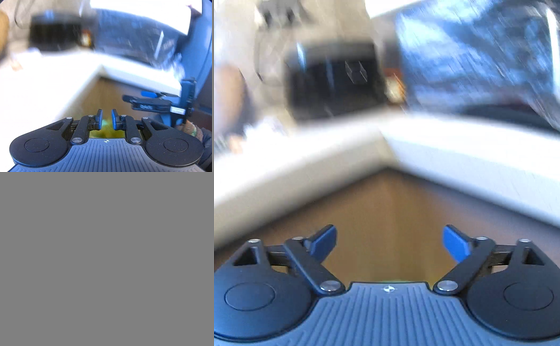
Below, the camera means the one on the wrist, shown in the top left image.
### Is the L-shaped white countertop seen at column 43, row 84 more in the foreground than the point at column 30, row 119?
No

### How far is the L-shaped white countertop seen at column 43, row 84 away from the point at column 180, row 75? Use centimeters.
61.4

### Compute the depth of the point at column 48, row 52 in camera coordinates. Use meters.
0.427

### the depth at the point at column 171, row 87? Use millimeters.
379

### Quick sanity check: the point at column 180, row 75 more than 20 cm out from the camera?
Yes

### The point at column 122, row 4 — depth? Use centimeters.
35.4

